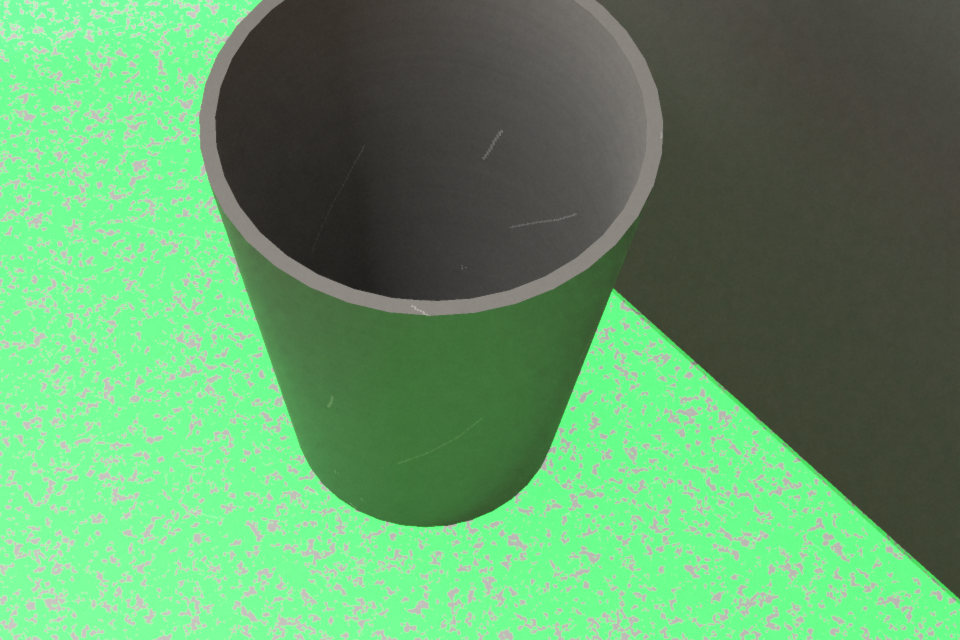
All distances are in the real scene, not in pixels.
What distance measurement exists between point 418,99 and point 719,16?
7.00 inches

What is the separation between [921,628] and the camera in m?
0.464

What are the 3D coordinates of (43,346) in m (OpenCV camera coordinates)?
(-0.102, 0.006, 0.495)

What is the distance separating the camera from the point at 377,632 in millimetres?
459

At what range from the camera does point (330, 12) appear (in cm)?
42.0

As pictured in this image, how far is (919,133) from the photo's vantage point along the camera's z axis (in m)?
0.561

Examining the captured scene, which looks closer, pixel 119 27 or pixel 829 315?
pixel 119 27

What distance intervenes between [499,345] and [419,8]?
79mm

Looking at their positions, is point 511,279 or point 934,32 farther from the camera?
point 934,32

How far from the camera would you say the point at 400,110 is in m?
0.449

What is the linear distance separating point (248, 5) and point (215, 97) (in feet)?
0.526

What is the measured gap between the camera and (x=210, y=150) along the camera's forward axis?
1.278 feet

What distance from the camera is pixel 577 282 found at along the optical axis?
0.381 meters

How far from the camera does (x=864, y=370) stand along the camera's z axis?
654 millimetres

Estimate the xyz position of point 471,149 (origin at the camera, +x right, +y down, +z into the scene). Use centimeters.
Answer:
(-0.2, -3.7, 45.8)

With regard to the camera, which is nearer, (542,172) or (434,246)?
(542,172)

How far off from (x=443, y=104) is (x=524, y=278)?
0.166 feet

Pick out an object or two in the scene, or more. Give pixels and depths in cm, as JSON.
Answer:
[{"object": "cup", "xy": [429, 209], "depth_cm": 47.5}]
